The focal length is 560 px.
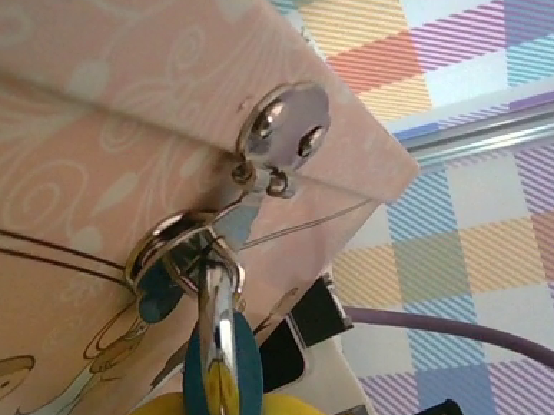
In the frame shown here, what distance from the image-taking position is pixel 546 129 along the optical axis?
753 mm

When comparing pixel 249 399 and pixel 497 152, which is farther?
pixel 497 152

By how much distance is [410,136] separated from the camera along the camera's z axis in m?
0.799

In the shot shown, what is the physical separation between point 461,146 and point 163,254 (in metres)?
0.762

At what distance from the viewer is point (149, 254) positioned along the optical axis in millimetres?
72

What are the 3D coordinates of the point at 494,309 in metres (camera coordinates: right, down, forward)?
(0.272, 0.129, 0.728)

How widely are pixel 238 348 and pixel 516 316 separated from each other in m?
0.713

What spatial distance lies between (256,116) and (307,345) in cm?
15.4

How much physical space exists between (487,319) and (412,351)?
0.100 m

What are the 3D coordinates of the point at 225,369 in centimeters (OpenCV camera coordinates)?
(-0.7, 2.1, 7.0)

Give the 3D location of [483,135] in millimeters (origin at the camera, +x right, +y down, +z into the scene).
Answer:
(272, -95, 774)

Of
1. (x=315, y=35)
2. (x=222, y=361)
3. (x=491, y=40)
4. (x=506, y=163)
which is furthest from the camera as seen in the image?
(x=506, y=163)

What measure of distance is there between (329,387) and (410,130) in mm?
628

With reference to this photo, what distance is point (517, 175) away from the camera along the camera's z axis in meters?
0.769

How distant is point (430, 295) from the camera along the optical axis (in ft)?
2.499

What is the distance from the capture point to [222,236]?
7.6 centimetres

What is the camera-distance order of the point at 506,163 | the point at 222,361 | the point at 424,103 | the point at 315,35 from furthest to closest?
the point at 506,163, the point at 424,103, the point at 315,35, the point at 222,361

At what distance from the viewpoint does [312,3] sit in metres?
0.528

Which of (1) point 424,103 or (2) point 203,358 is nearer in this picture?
(2) point 203,358

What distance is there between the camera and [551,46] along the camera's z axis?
64.1 centimetres

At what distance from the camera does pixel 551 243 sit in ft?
2.391
